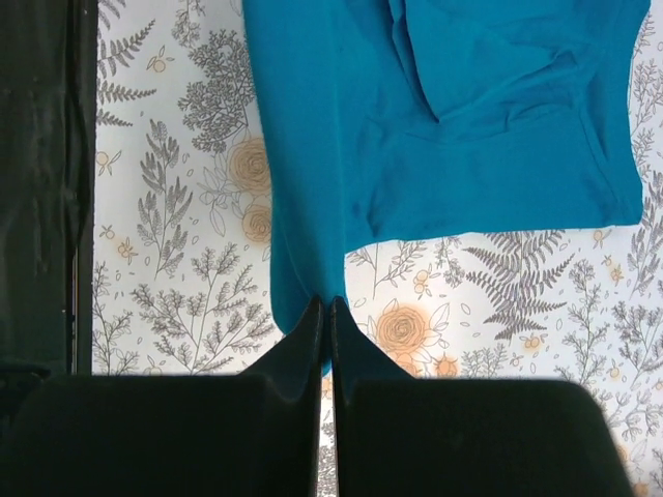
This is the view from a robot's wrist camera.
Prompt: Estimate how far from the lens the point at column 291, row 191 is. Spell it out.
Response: fourteen centimetres

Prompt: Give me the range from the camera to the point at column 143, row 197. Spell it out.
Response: twenty-eight centimetres

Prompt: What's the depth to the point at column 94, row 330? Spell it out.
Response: twenty-nine centimetres

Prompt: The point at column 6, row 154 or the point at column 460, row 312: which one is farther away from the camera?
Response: the point at column 460, row 312

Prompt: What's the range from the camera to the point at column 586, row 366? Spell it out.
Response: thirty-seven centimetres

